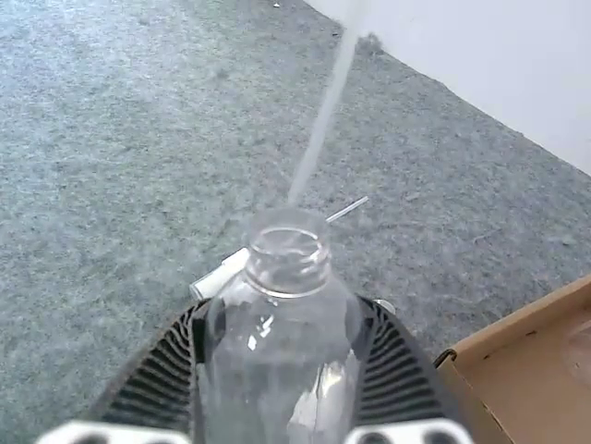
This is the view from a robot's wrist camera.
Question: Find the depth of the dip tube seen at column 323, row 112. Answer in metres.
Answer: 0.358 m from the camera.

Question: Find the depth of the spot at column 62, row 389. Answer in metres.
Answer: 0.205 m from the camera.

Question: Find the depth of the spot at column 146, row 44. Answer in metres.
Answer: 0.385 m from the camera.

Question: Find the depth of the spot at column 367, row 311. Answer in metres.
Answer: 0.117 m from the camera.

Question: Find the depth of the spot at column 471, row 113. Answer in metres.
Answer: 0.388 m from the camera.

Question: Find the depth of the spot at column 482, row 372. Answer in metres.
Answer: 0.234 m from the camera.

